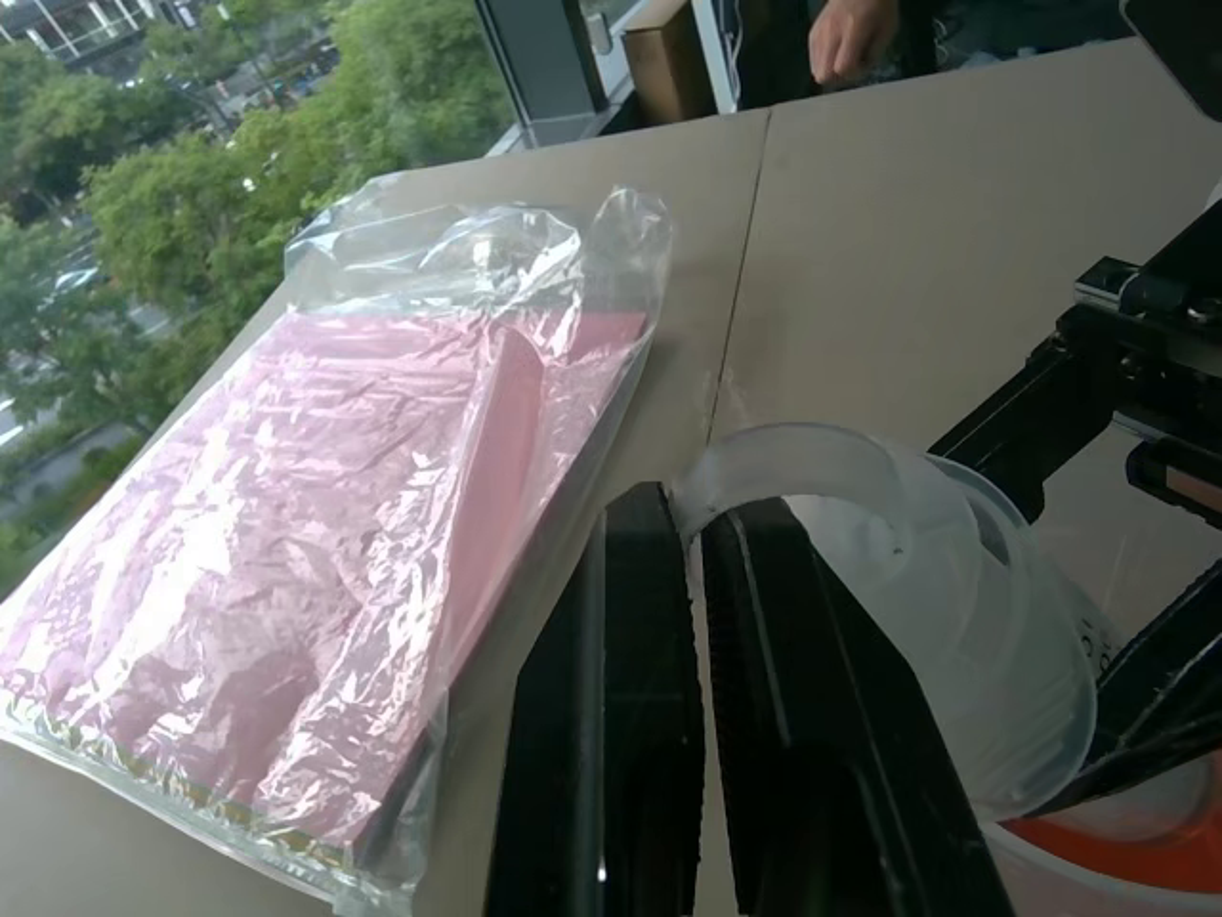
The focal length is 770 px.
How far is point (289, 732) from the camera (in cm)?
27.4
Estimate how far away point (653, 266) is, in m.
0.400
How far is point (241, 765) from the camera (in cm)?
27.3
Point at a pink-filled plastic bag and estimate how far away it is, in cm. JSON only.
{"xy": [239, 648], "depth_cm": 30.6}
